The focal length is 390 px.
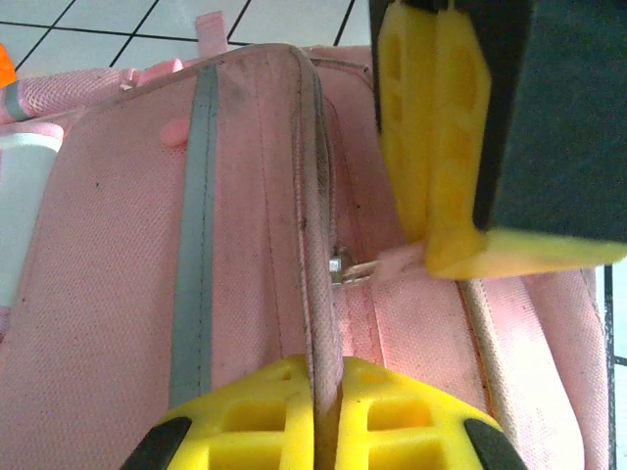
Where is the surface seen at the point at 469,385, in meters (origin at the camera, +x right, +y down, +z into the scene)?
(0.040, 0.038, 0.098)

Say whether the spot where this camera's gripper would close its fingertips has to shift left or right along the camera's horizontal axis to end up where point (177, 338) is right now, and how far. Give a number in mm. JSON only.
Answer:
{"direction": "left", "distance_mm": 42}

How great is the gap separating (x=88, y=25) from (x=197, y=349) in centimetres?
41.3

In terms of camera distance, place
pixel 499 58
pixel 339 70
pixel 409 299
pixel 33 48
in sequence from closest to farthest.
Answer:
pixel 499 58 < pixel 409 299 < pixel 339 70 < pixel 33 48

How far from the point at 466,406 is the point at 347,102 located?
4.41 inches

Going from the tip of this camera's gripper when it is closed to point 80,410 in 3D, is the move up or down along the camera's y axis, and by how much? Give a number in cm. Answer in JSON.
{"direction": "down", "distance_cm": 2.1}

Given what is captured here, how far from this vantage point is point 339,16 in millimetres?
340

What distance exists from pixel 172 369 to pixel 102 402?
0.028 meters

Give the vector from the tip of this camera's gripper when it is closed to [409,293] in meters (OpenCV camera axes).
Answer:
(0.026, -0.019, 0.014)

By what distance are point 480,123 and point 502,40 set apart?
1.3 centimetres

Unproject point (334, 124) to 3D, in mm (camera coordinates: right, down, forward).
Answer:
(8, -41, 141)

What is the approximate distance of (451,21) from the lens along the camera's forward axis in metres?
0.065

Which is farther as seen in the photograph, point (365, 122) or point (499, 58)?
point (365, 122)

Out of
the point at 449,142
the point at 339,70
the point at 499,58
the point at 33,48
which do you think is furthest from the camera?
the point at 33,48

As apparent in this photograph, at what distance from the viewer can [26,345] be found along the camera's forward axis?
0.446 ft

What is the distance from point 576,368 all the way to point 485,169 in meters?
0.087

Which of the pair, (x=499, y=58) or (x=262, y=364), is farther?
(x=262, y=364)

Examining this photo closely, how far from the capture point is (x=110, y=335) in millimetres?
129

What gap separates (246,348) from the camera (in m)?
0.110

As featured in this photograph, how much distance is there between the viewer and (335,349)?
0.262 feet

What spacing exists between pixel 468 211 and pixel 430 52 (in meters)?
0.036

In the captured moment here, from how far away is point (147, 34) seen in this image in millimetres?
366

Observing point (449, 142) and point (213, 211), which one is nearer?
point (449, 142)

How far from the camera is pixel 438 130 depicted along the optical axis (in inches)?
3.00

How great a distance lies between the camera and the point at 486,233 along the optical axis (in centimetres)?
6.6

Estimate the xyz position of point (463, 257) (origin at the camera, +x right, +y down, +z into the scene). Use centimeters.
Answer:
(3.0, 0.4, 7.7)

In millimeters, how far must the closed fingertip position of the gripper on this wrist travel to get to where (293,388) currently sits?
20
